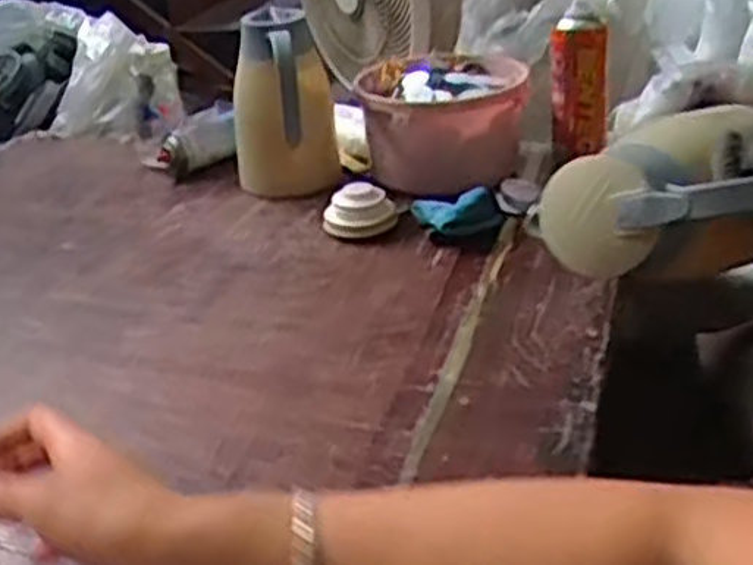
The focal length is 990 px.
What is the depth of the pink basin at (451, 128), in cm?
126.2
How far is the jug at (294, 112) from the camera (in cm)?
128.1
